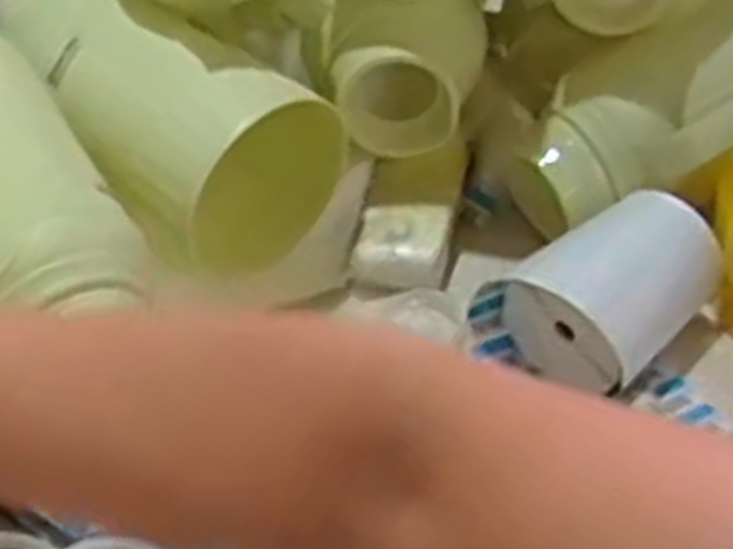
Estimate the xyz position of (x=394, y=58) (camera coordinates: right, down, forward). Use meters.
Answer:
(0.018, -0.137, 0.795)

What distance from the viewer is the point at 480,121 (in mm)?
912

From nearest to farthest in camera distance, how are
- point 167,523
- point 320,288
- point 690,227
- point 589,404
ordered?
point 589,404, point 167,523, point 690,227, point 320,288

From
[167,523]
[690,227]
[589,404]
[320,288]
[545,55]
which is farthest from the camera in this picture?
[545,55]

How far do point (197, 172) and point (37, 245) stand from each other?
0.13 m

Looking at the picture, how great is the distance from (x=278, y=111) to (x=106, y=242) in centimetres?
16.8

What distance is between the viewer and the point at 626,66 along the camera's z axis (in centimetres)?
81.2

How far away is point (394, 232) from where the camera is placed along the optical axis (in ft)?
2.74

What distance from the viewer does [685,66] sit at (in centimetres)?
82.0

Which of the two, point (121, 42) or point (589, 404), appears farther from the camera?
point (121, 42)

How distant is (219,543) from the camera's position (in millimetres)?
413

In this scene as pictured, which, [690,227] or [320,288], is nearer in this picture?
[690,227]

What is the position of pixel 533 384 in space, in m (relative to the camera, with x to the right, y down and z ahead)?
(0.051, 0.033, 0.383)

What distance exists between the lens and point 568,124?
81.6 cm

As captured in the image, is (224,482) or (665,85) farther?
(665,85)

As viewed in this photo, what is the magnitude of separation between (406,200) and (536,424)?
525 mm

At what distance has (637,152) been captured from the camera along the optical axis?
0.79m

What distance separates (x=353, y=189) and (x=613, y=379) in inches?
9.53

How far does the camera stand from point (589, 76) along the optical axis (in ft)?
2.65

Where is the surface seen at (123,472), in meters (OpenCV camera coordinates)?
(-0.079, 0.064, 0.413)

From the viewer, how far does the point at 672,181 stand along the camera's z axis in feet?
2.62

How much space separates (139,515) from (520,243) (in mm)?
501

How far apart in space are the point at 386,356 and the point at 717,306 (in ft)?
1.48
